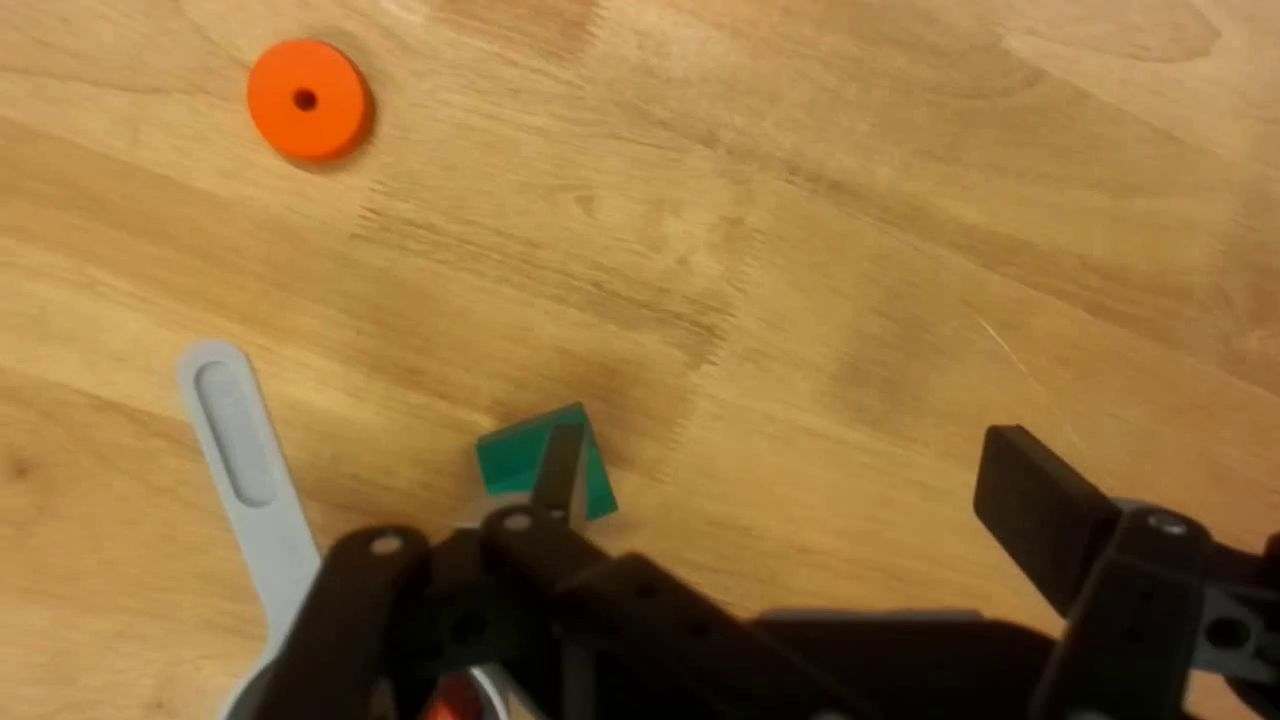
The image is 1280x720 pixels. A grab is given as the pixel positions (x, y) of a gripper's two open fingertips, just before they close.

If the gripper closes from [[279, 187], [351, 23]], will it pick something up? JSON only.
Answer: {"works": true}

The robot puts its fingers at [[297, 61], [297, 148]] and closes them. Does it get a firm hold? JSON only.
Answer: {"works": false, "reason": "too_narrow"}

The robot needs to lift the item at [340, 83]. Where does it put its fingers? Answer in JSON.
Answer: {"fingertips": [[263, 178], [369, 34]]}

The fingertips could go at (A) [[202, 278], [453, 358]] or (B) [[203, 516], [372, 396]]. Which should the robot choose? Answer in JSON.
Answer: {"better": "B", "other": "slips"}

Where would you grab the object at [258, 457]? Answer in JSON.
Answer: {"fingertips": [[158, 418], [408, 490]]}

